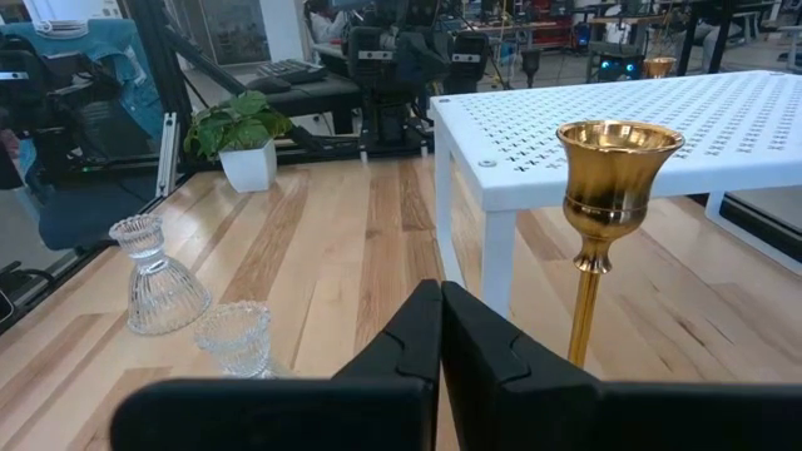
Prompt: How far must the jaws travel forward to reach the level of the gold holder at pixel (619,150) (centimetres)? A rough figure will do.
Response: ~2 cm

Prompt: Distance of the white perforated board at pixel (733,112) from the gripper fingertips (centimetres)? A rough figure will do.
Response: ~28 cm

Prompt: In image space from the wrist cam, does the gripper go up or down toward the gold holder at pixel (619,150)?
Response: up

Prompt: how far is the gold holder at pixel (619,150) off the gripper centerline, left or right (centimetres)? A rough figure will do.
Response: 5 cm right

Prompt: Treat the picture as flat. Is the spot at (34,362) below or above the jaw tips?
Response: below

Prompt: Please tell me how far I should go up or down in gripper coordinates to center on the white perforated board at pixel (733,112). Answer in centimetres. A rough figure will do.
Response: 3 cm up

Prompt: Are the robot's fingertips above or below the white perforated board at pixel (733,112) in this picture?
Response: below

